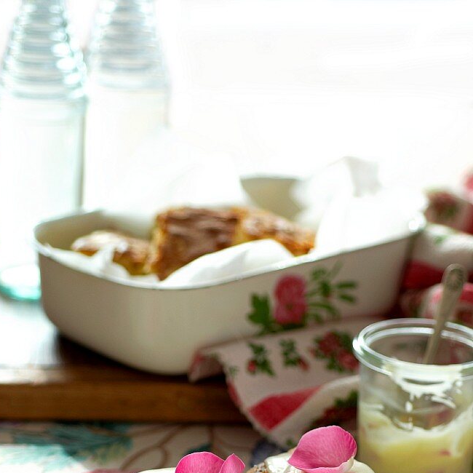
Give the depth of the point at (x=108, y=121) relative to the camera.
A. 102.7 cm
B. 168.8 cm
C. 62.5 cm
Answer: A. 102.7 cm
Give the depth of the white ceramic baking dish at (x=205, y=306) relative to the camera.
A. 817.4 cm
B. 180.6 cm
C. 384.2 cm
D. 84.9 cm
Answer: D. 84.9 cm
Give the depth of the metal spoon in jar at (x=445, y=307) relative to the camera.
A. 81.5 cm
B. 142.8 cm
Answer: A. 81.5 cm
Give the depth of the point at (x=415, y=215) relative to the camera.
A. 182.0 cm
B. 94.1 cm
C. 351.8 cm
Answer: B. 94.1 cm
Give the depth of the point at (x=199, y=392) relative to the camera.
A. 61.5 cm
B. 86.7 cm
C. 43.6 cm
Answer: B. 86.7 cm
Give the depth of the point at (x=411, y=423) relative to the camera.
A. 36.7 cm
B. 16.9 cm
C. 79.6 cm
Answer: C. 79.6 cm
